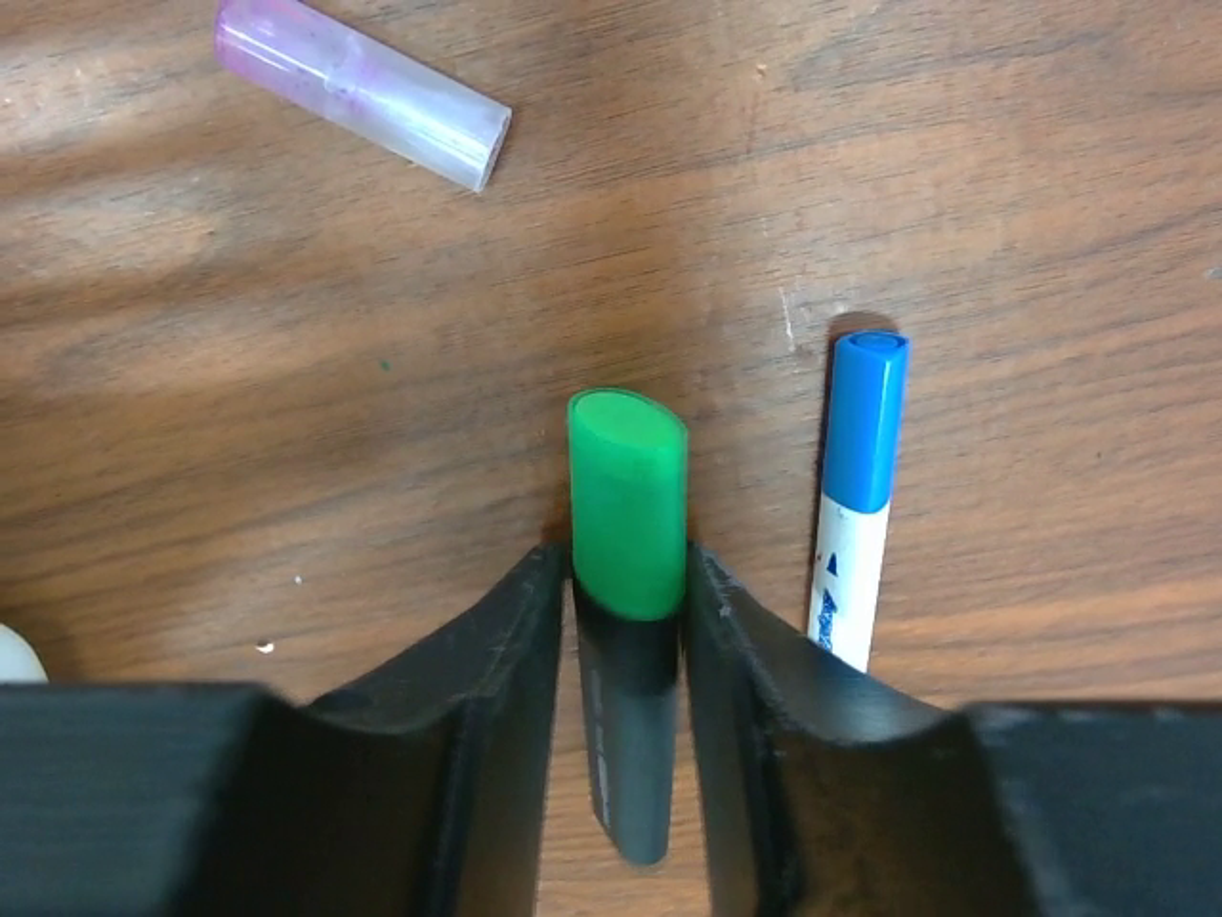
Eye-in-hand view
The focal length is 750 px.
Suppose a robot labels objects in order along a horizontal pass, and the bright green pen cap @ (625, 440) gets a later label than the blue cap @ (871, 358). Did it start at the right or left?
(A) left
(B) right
(B) right
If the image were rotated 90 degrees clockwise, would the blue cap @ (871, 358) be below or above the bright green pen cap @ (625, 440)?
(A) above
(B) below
(B) below
